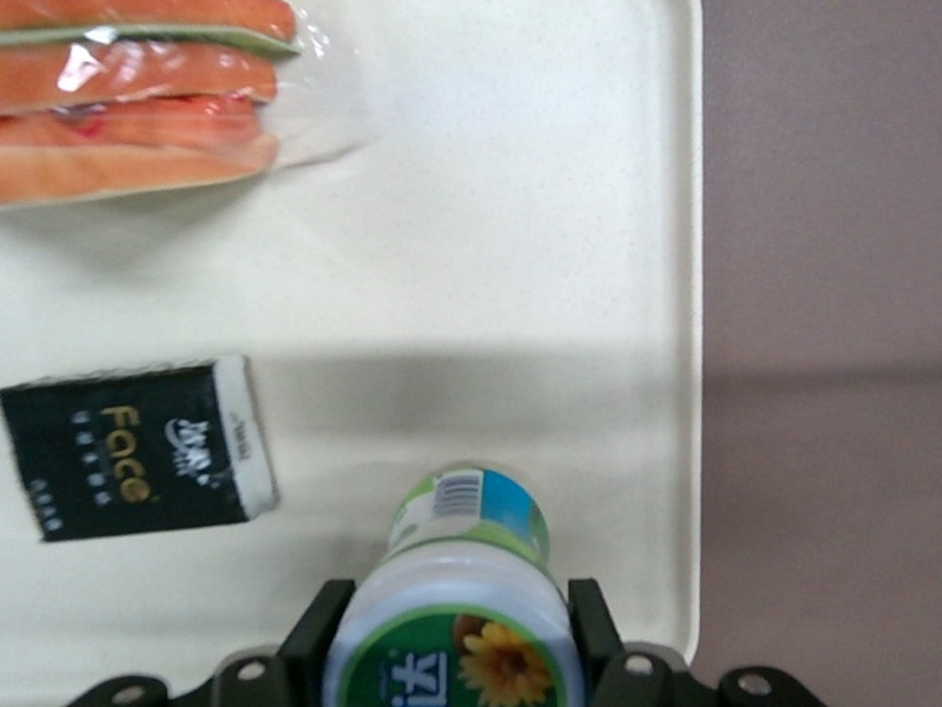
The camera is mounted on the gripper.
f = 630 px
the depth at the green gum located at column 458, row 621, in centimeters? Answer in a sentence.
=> From the viewpoint of this photo, the green gum located at column 458, row 621 is 12.3 cm away.
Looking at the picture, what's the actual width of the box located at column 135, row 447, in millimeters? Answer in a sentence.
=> To fit around the box located at column 135, row 447, the fingers should spread 51 mm.
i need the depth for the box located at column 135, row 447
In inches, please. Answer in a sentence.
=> The range from the camera to the box located at column 135, row 447 is 7.7 in.
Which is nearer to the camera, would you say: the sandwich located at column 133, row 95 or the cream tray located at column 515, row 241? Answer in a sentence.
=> Between the sandwich located at column 133, row 95 and the cream tray located at column 515, row 241, the one that comes first in depth is the sandwich.
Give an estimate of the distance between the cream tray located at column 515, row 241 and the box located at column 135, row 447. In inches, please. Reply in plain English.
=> Straight-line distance, the cream tray located at column 515, row 241 to the box located at column 135, row 447: 5.4 in.
